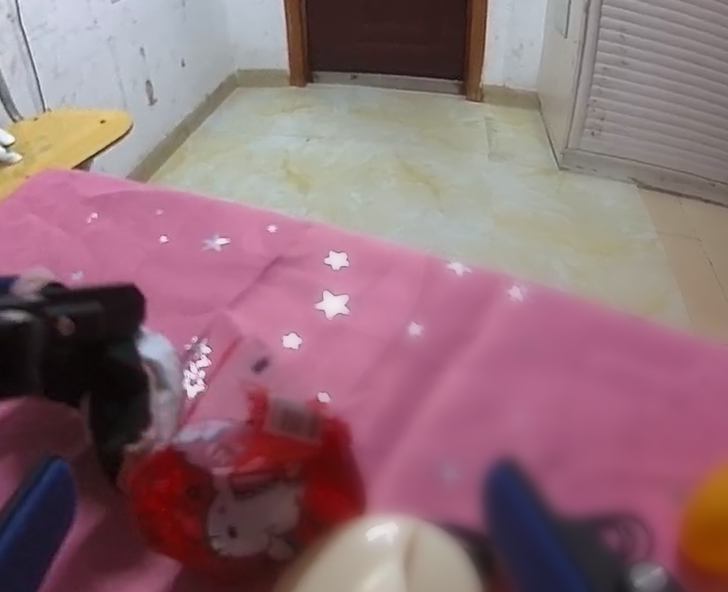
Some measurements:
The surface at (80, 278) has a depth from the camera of 25 cm.
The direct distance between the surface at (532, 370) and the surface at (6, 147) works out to 95 cm.
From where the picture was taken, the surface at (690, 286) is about 145 cm away.
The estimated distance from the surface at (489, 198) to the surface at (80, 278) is 162 cm.
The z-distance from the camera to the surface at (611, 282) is 145 cm.
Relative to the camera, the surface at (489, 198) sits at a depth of 174 cm.
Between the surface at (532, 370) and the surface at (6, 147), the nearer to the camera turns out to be the surface at (532, 370).
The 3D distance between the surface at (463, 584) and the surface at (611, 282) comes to 150 cm.
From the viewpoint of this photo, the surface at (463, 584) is 12 cm away.
